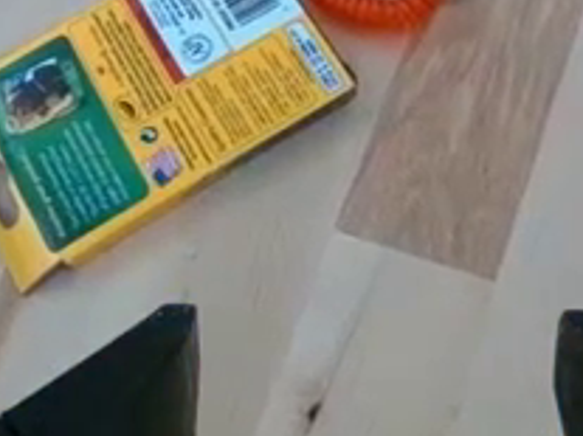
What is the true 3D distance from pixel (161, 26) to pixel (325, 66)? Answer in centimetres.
Roughly 5.2cm.
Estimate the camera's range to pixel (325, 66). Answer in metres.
Roughly 0.262m.
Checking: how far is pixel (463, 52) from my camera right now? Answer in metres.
Roughly 0.269m.
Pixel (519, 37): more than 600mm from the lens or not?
No.
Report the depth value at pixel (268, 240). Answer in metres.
Roughly 0.259m.
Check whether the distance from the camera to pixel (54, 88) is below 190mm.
No.
